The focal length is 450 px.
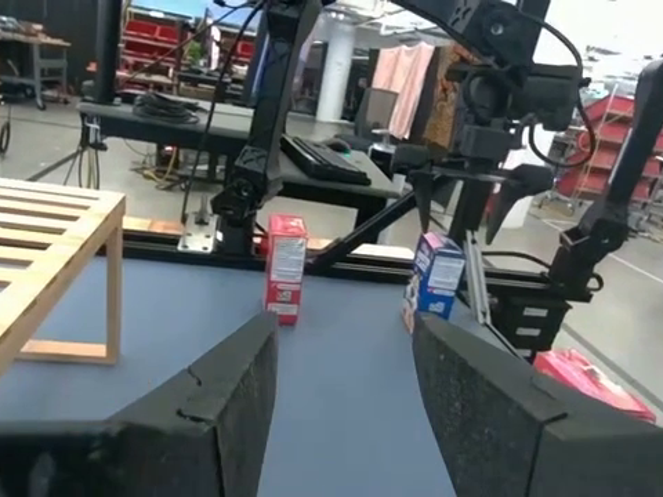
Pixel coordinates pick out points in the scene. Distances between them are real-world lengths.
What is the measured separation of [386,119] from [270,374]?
5.256 meters

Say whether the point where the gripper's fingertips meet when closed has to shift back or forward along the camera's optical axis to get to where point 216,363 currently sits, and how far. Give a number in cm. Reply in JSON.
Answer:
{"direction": "back", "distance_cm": 3.5}

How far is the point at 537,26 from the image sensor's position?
0.567 metres

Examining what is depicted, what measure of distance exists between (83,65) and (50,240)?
5583 millimetres

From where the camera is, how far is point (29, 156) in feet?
11.761

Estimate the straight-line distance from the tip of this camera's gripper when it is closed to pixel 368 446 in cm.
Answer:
32.6

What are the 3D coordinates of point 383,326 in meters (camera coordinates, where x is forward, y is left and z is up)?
(0.602, -0.068, -0.104)

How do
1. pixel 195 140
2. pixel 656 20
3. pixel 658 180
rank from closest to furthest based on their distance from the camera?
pixel 195 140 → pixel 656 20 → pixel 658 180

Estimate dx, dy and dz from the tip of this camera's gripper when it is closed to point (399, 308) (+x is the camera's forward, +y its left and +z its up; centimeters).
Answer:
(55.1, -9.5, -6.8)

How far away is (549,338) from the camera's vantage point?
83.9 cm

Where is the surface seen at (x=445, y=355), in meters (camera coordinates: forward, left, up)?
(0.087, -0.022, -0.021)

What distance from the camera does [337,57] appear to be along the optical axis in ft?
15.379

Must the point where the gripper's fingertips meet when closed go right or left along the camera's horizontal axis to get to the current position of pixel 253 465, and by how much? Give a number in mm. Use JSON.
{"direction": "left", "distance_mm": 18}

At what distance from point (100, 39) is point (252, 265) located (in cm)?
70.0

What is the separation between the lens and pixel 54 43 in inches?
174.25

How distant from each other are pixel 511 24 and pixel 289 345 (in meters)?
0.442

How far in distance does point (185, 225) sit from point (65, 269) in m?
0.504

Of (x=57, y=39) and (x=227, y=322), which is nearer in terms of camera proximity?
(x=227, y=322)

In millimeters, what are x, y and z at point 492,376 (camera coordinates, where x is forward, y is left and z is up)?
(72, -26, -20)

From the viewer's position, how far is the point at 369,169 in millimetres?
1316

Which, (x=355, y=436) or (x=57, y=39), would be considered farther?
(x=57, y=39)

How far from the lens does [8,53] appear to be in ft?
14.482

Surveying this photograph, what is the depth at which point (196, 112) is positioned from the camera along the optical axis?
3.612 feet

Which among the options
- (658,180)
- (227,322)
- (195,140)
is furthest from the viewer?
(658,180)

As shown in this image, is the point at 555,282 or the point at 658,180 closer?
the point at 555,282

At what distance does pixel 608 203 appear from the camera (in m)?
0.750

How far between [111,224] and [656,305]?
398.3cm
